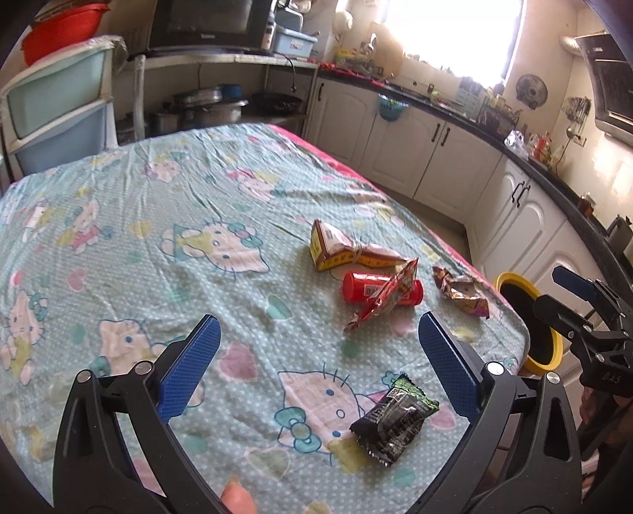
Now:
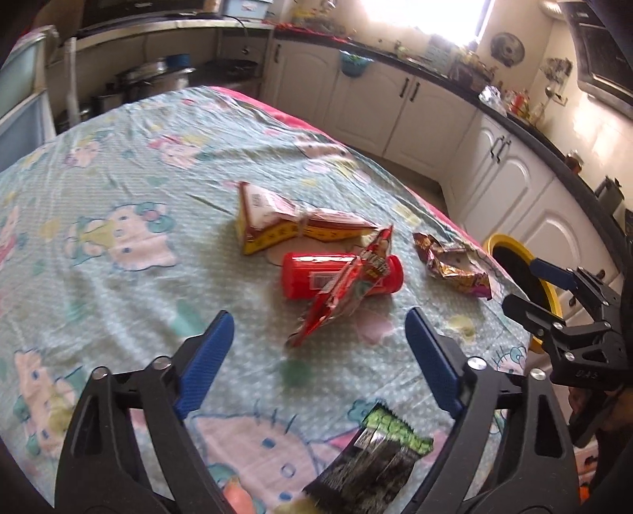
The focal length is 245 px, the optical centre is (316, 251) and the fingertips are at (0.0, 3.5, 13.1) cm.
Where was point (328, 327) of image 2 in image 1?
[371, 322]
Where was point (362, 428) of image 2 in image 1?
[391, 388]
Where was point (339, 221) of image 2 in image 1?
[382, 254]
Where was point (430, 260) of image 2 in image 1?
[443, 286]
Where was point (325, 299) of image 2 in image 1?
[373, 300]
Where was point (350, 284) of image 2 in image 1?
[390, 292]
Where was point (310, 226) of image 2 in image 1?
[362, 256]
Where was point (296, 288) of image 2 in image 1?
[355, 293]
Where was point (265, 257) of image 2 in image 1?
[331, 274]
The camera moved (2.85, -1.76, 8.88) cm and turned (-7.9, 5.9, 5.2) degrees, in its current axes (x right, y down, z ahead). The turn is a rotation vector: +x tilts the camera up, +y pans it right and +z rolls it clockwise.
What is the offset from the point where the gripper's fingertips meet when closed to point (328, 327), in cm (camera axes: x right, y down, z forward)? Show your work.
In image 1: (371, 322)
Lens distortion: small
Corrected for the turn = (371, 322) rotated by (7.9, -5.9, -5.2) degrees = (348, 282)
Shift in y = 282 - 327 = -45 px
Pixels from centre = 282 - 251 = 31 px
Depth = (focal length · move down - pixels from centre · move ahead) / shift = (245 · (-1.76) - 31 · 8.88) / (-45) = (-431.2 - 275.28) / (-45) = -706.48 / (-45) = 15.7 cm
Right of the camera ≈ 0.8 cm
Down from the camera ≈ 5.1 cm
Offset = (right, down, depth) - fingertips = (0.8, 5.1, 15.7) - (0.0, 3.5, 13.1) = (0.8, 1.6, 2.6) cm
Between the fingers? no
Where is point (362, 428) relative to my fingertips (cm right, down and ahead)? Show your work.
In image 1: (391, 388)
Lens distortion: too large to triangulate
Depth ≈ 11.6 cm
Right of the camera ≈ 2.8 cm
Down from the camera ≈ 10.6 cm
Offset = (right, down, depth) - fingertips = (2.8, 10.6, 11.6) - (0.0, 3.5, 13.1) = (2.8, 7.1, -1.5) cm
Between the fingers? no
